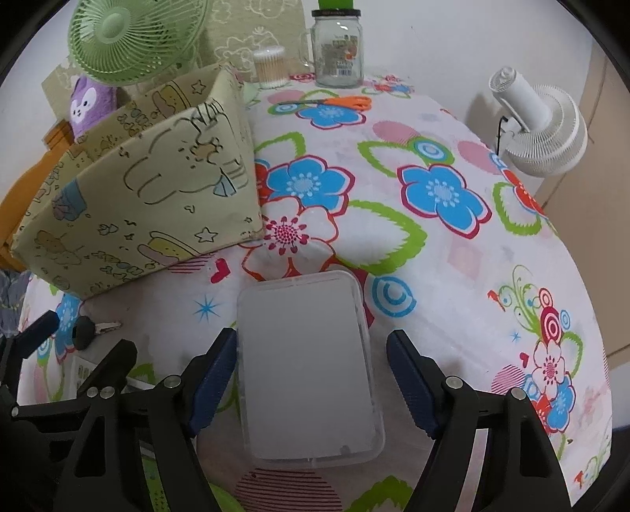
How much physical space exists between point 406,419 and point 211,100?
17.6 centimetres

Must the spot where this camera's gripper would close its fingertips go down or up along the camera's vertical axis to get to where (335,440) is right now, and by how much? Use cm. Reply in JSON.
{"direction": "down", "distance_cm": 2.8}

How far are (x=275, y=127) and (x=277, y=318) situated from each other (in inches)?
9.24

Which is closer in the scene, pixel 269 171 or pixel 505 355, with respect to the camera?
pixel 505 355

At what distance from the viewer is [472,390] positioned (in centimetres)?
6.2

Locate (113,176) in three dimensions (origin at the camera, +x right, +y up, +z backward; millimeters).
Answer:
(-95, 45, -80)

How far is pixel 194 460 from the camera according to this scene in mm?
43

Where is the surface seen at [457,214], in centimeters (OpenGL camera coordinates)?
(11.2, 4.3, -16.1)

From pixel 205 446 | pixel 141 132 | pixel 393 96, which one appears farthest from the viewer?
pixel 393 96

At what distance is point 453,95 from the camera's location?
17.36 inches

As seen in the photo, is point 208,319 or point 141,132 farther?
point 208,319

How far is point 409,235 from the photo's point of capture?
0.154 meters

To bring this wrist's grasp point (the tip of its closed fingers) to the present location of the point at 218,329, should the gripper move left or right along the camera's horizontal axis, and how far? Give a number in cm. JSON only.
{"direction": "left", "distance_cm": 5.7}

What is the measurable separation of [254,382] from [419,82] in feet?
2.156

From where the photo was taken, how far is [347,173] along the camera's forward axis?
189 mm

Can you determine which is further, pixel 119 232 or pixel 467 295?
pixel 467 295

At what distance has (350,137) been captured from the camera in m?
0.220

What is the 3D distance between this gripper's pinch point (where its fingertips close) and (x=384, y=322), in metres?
0.039

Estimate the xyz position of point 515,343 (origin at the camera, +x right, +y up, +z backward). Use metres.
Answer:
(0.129, -0.047, -0.109)

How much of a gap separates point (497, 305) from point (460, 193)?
10.1 cm

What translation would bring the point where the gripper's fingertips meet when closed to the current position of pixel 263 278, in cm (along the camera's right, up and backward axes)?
(-3.2, 3.1, -1.9)

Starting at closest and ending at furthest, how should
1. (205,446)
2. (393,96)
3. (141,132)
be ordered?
(141,132) < (205,446) < (393,96)

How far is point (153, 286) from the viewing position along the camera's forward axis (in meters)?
0.153

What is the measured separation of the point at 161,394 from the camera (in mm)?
61

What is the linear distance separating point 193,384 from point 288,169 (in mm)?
183

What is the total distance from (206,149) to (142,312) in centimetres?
12.5

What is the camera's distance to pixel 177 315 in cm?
14.0
